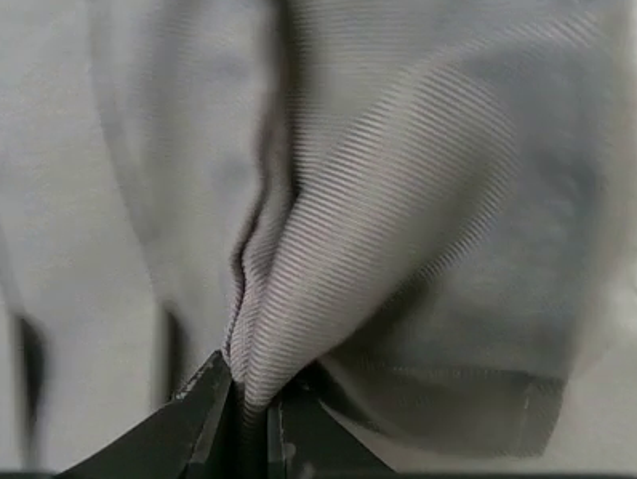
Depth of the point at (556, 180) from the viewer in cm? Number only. 12.0
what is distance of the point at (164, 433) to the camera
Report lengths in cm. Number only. 9.1
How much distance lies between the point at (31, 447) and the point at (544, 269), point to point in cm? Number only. 20.9
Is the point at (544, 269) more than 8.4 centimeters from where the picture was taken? Yes
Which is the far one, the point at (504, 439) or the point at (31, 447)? point at (31, 447)
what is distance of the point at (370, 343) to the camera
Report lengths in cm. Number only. 13.1
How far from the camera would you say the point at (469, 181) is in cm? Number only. 11.9
